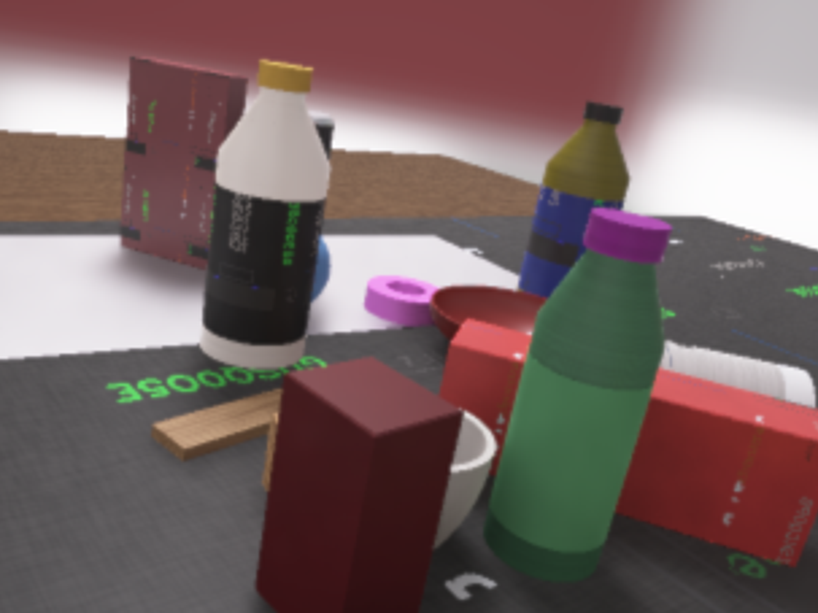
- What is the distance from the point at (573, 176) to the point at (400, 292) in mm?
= 164
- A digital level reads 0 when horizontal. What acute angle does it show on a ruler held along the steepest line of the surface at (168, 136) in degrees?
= 90
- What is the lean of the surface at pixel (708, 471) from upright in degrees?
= 0
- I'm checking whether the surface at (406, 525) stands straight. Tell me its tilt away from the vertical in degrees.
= 0
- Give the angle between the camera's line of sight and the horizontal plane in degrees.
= 18
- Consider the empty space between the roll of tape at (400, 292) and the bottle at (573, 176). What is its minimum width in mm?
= 88
